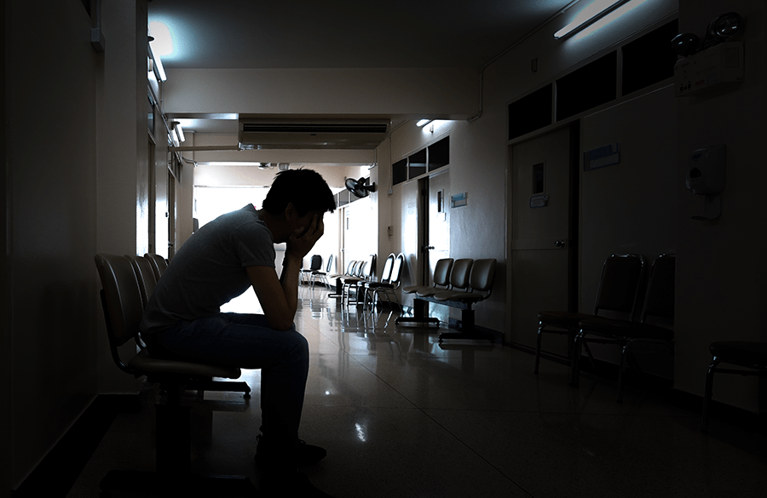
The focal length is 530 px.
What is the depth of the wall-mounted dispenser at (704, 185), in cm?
269.7
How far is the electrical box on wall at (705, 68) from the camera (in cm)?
265.2
